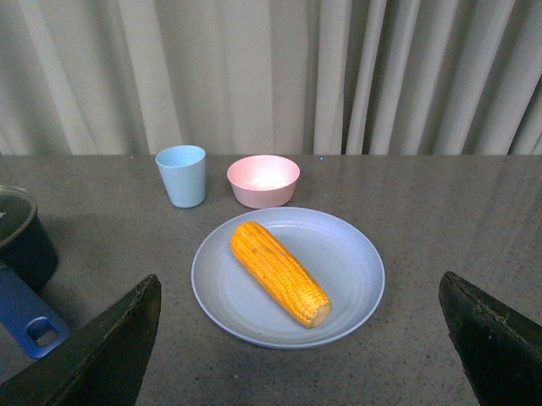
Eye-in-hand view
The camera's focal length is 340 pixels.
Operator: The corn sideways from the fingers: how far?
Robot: left: 14 millimetres
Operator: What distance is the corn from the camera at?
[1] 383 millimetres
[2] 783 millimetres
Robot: 1
